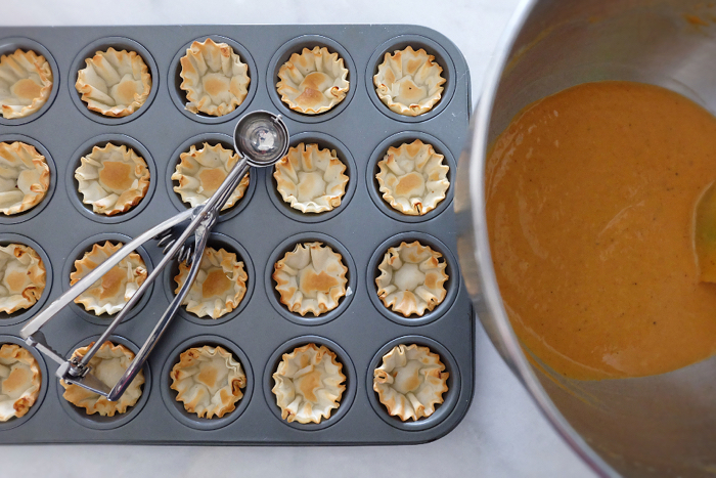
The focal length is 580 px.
check: width of the empty phyllo tart shell near 109,377 < 7 centimeters? Reply YES or NO.
=> YES
The metal cookie scoop length?
=> About 18.8 centimeters.
Tell me the distance from the viewpoint to the empty phyllo tart shell near 109,377.
=> Around 34.3 centimeters.
How far does the metal cookie scoop lie from the point of view of this shot?
=> About 33.1 centimeters from the camera.
